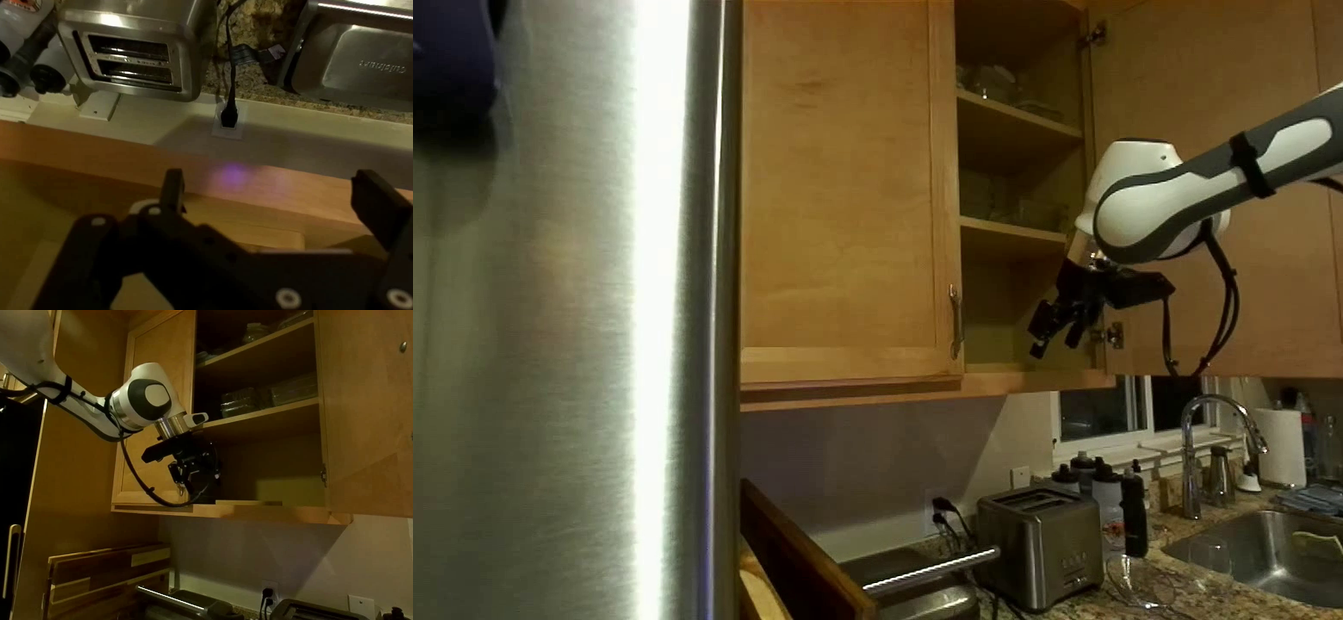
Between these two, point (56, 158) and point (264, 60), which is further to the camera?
point (264, 60)

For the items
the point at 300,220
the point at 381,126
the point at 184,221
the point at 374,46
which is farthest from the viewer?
the point at 381,126

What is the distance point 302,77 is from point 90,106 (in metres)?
0.47

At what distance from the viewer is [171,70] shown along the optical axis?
0.60 m

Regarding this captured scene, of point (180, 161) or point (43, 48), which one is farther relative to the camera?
point (43, 48)

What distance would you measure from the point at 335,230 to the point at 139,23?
444 mm

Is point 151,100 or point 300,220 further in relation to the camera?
point 151,100

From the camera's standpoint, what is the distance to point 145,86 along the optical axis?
641 mm

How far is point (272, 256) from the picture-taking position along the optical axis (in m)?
0.10

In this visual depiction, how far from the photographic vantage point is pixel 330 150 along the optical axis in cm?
67.2

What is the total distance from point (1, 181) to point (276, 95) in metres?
0.58

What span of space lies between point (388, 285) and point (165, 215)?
0.07 metres

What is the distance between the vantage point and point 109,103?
72.7 cm

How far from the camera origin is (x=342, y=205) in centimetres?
26.5

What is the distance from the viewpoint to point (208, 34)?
0.64m

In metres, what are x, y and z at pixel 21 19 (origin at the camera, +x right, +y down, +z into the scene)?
(-0.382, -0.280, 0.657)

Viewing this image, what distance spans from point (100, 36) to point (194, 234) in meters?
0.55

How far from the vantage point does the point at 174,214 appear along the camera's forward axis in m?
0.12

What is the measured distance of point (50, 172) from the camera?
0.909 feet

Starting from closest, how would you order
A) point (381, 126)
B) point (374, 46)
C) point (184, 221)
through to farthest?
1. point (184, 221)
2. point (374, 46)
3. point (381, 126)

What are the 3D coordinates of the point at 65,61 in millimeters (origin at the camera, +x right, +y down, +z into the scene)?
(-288, -191, 649)

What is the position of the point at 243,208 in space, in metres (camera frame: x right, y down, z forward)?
(0.032, 0.046, 0.270)

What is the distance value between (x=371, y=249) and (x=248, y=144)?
418 millimetres
